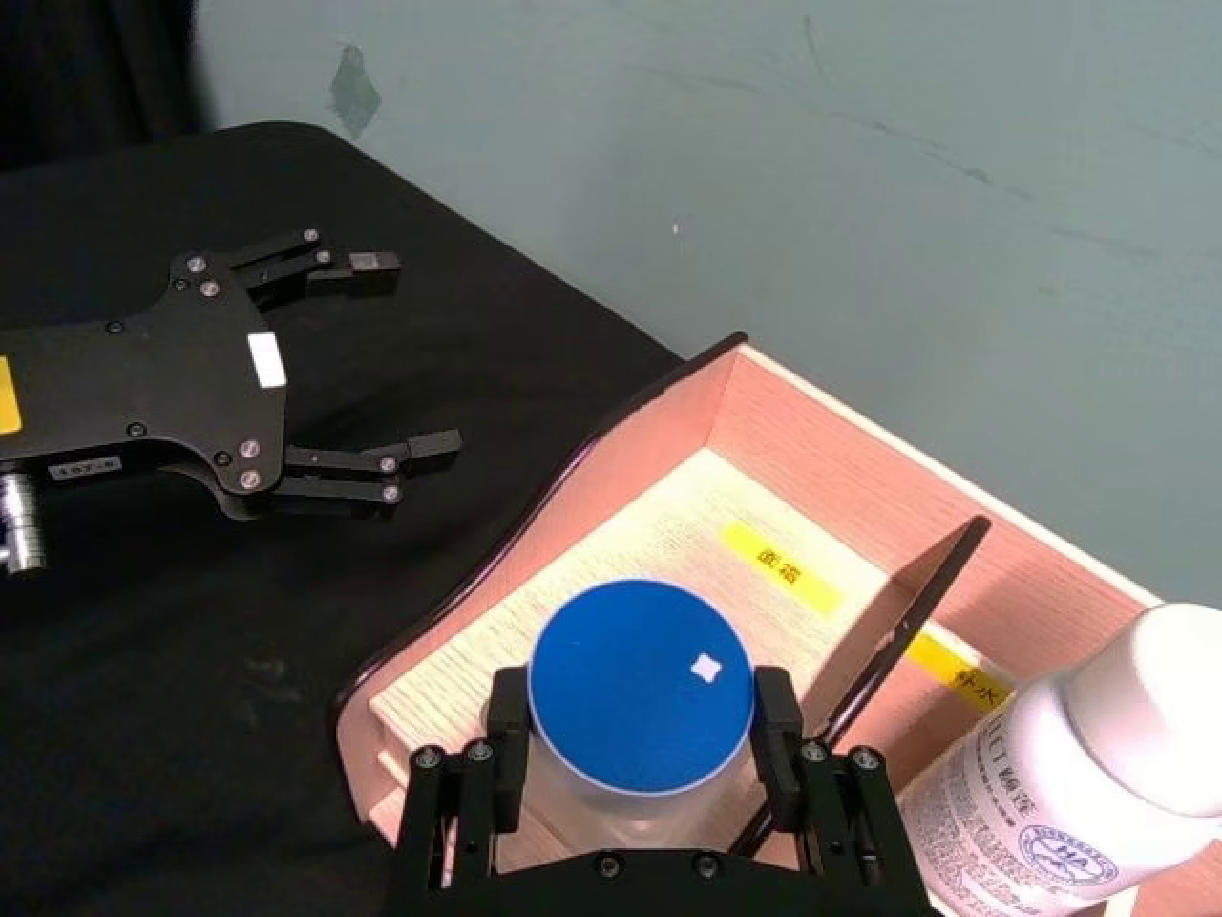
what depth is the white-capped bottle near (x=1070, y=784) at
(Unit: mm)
156 millimetres

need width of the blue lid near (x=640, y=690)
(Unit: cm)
4.8 centimetres

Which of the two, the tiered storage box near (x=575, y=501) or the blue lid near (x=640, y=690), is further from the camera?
the tiered storage box

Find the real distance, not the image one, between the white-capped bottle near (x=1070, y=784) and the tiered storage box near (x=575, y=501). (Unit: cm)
15.5 centimetres

